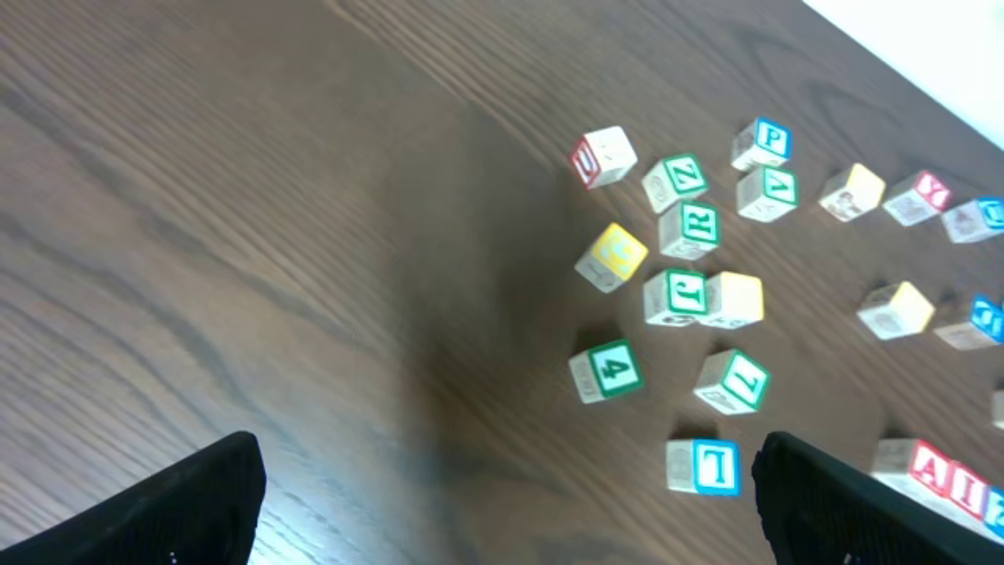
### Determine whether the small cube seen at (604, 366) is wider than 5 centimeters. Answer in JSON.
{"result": false}

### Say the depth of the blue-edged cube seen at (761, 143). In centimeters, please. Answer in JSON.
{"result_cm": 39.2}

